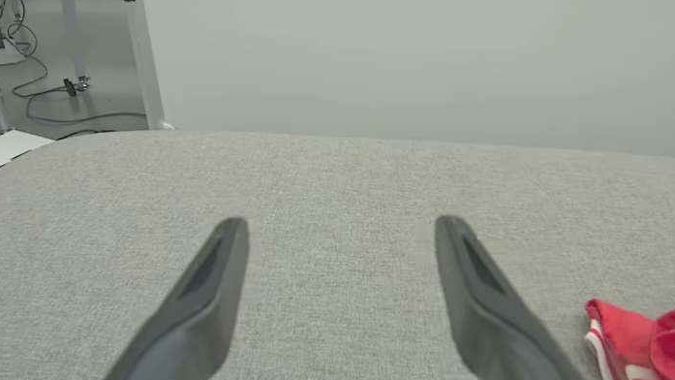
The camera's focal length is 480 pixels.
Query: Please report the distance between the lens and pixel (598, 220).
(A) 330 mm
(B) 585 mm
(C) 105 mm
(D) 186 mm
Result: A
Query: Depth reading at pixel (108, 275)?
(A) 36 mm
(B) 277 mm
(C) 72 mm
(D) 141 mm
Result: B
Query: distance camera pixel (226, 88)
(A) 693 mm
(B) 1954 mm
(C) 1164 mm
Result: A
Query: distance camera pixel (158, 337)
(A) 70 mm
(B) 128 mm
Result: A
